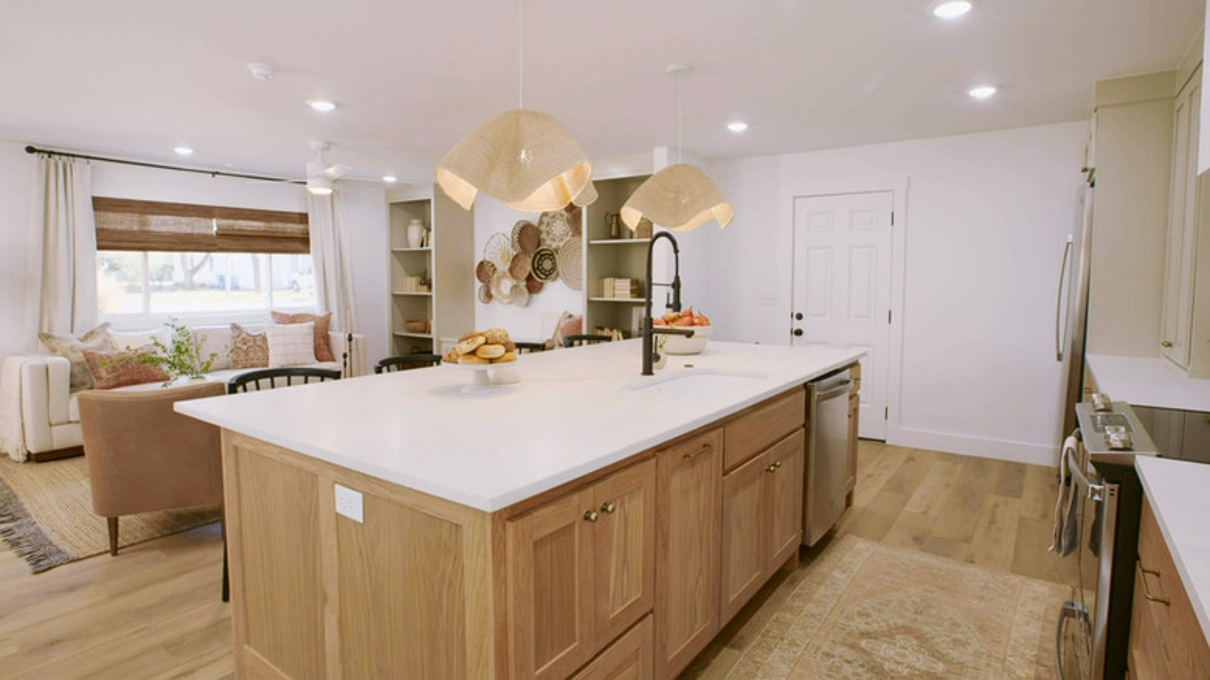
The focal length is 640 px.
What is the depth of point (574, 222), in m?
6.12
